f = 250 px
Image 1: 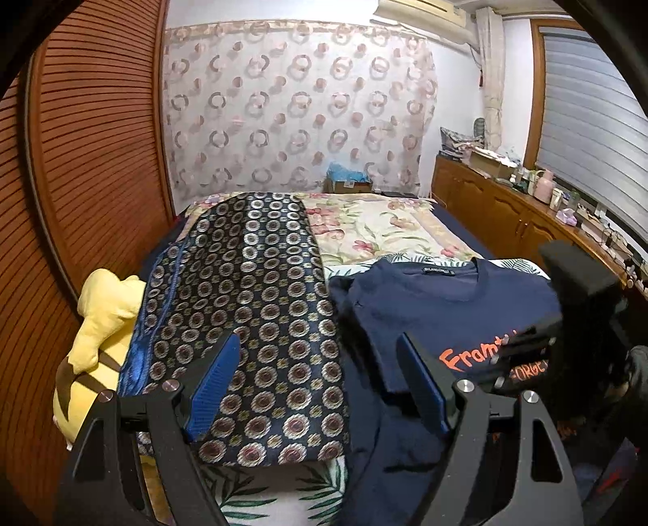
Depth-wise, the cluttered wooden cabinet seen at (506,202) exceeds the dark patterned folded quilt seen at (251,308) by 40.6 inches.
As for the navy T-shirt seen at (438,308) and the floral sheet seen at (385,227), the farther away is the floral sheet.
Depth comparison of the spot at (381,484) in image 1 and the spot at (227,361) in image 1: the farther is the spot at (381,484) in image 1.
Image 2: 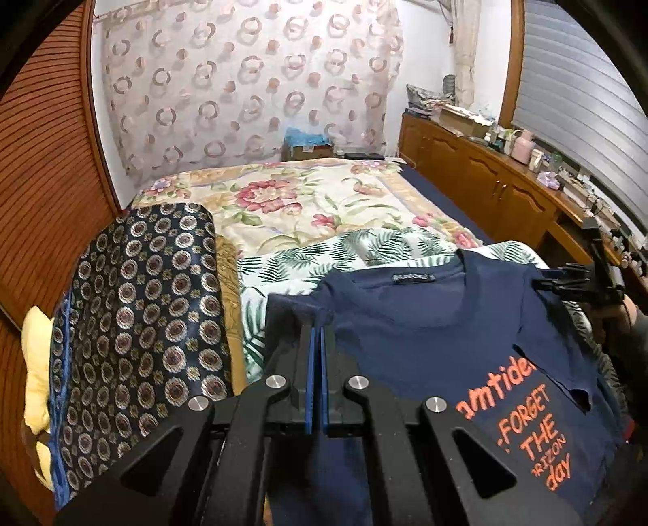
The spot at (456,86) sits 53.3 inches from the camera.
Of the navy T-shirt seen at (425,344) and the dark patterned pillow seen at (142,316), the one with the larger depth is the navy T-shirt.
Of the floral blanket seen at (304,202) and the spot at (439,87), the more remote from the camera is the spot at (439,87).
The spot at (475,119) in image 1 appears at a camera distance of 65.6 inches.
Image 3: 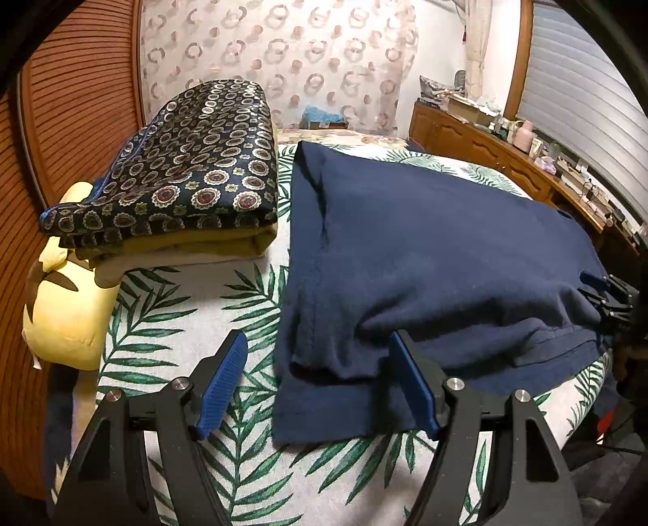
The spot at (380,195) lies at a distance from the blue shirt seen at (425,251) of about 3.1 inches.
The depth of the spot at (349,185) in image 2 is 40.0 inches.
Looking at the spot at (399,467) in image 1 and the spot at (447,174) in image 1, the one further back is the spot at (447,174) in image 1.
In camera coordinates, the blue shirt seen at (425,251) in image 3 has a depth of 6.7 inches.
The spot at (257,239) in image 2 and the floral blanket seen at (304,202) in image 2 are 10.7 inches apart.
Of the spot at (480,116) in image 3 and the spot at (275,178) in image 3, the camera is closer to the spot at (275,178) in image 3.
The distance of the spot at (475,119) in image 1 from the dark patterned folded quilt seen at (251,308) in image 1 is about 100.5 inches.
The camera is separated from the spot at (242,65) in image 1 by 49.8 inches.
